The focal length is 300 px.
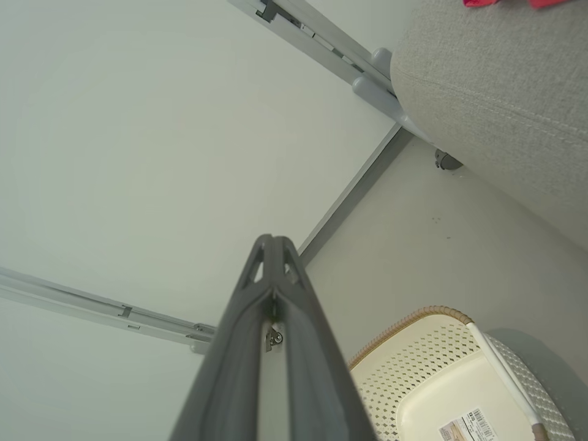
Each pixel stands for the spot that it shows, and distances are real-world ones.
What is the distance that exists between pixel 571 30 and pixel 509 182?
13.5 cm

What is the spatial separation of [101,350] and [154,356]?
0.151 m

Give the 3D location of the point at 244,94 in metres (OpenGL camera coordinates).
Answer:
(-0.116, 0.293, -0.687)

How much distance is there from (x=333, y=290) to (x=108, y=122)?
2.394 ft

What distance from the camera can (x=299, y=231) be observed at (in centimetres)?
92.4

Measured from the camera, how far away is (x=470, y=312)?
0.539m

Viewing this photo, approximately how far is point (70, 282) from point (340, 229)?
2.902 ft

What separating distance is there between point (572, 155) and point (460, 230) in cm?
43.4

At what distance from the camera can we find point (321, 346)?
65mm

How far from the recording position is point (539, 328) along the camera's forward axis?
449 mm

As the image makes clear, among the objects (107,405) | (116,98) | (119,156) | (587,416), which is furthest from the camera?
(107,405)

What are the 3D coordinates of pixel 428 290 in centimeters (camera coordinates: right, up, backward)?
(26.4, -13.9, -62.1)

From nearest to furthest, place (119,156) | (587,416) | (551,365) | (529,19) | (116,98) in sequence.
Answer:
1. (529,19)
2. (587,416)
3. (551,365)
4. (116,98)
5. (119,156)

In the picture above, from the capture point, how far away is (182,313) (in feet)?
3.416

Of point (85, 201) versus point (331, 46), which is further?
point (85, 201)

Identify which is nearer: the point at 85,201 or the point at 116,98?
the point at 116,98

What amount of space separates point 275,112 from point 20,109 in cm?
59.2

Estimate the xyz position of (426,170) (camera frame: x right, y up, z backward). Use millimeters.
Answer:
(312, 118, -745)

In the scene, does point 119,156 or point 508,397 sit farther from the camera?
point 119,156

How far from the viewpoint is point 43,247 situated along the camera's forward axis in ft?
2.656

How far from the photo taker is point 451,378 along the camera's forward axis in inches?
20.11

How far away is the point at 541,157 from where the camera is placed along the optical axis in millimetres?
231

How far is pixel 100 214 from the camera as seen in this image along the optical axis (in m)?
0.786
